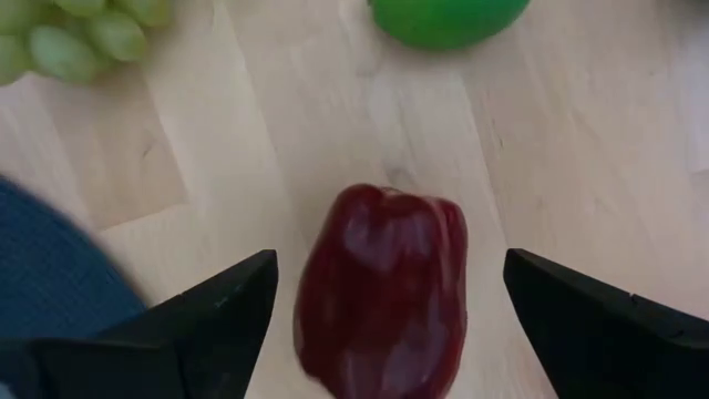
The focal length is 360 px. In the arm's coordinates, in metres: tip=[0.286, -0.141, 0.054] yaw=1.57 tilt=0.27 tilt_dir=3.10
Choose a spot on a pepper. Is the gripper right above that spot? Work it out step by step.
Pepper: at (380, 315)
Spot straight below the gripper: (384, 248)
Offset right in the image: about -0.002 m
Offset up in the image: about -0.022 m
Image right, in the arm's axes = (cos(yaw), sin(yaw)) = (cos(1.57), sin(1.57)) = (0.001, 1.000)
Image up, in the arm's axes = (-sin(yaw), cos(yaw)) = (-1.000, 0.001)
Move = offset right * image right + offset up * image up = -0.002 * (0.001, 1.000) + (-0.022) * (-1.000, 0.001) = (0.022, -0.002) m
New position = tip + move = (0.286, -0.141) + (0.022, -0.002) = (0.308, -0.143) m
Distance to move = sqrt(0.022^2 + (-0.002)^2) = 0.022 m
Lined up (within 0.02 m)? 0.022 >= 0.02, so no
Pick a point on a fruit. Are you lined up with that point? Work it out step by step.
Fruit: at (432, 23)
Spot straight below the gripper: (384, 248)
Offset right in the image: about 0.019 m
Offset up in the image: about 0.083 m
Image right, in the arm's axes = (cos(yaw), sin(yaw)) = (cos(1.57), sin(1.57)) = (0.001, 1.000)
Image up, in the arm's axes = (-sin(yaw), cos(yaw)) = (-1.000, 0.001)
Move = offset right * image right + offset up * image up = 0.019 * (0.001, 1.000) + 0.083 * (-1.000, 0.001) = (-0.083, 0.019) m
New position = tip + move = (0.286, -0.141) + (-0.083, 0.019) = (0.203, -0.122) m
Distance to move = sqrt((-0.083)^2 + 0.019^2) = 0.085 m
Lined up (within 0.02 m)? 0.085 >= 0.02, so no
